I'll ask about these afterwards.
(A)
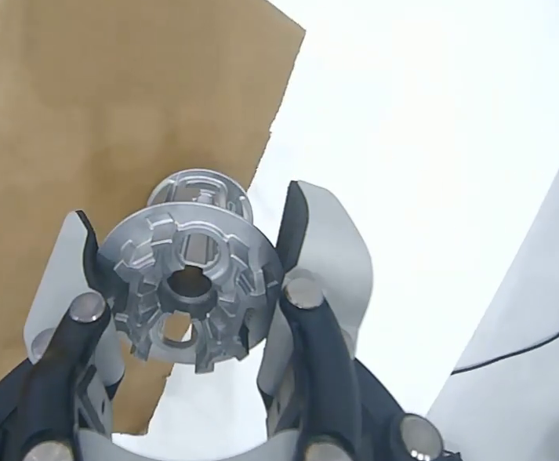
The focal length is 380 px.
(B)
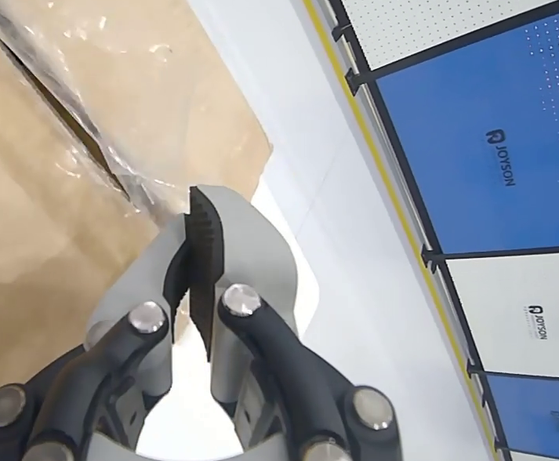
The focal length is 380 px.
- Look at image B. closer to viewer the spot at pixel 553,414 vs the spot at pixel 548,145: The spot at pixel 548,145
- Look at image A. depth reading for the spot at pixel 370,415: 80 millimeters
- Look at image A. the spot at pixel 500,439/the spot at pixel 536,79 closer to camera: The spot at pixel 536,79
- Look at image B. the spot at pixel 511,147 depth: 2403 millimeters
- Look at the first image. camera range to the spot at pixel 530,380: 1129 millimeters
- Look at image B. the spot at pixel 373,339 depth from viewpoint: 2224 millimeters
